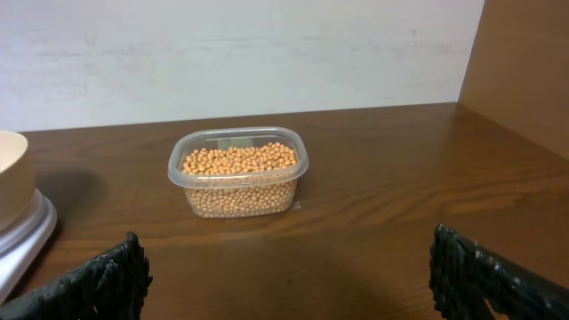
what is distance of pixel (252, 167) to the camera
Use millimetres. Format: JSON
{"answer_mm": 349}
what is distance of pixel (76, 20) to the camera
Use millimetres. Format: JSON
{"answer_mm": 473}
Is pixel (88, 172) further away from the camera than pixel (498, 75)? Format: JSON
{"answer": false}
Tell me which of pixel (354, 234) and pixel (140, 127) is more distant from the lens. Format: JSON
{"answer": "pixel (140, 127)"}
